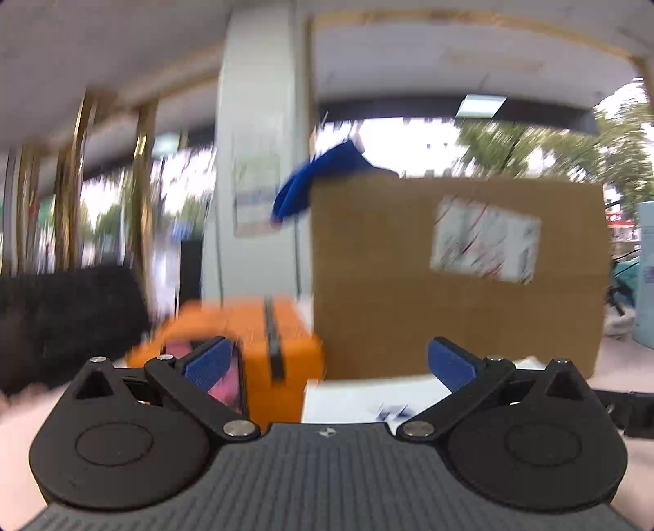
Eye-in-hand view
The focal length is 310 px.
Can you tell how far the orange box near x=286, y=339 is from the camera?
30.9 centimetres.
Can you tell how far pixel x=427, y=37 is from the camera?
210.0 centimetres.
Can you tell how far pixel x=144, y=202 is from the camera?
237.4 centimetres.
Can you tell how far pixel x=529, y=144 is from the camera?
318.7 centimetres.
